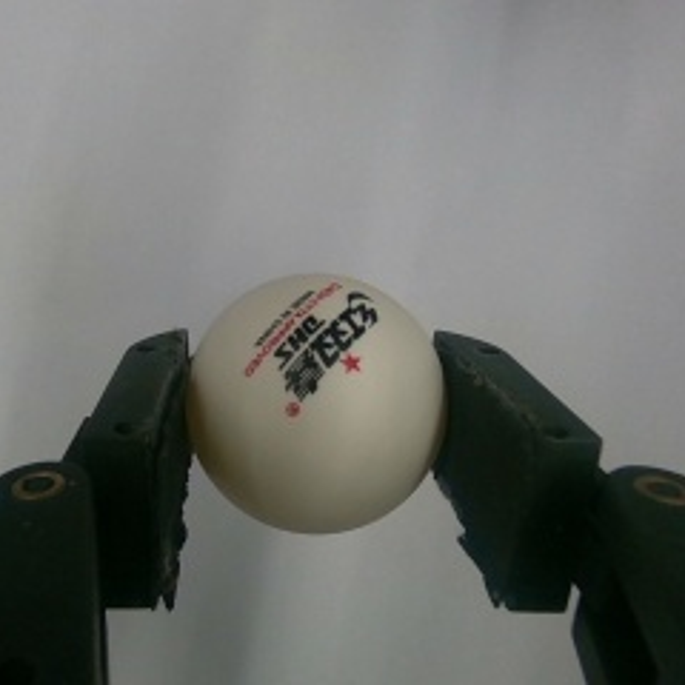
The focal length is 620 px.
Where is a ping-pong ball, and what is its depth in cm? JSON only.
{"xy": [318, 392], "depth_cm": 7.3}
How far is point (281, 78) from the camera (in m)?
0.227
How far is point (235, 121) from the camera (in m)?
0.227
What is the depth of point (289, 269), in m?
0.216
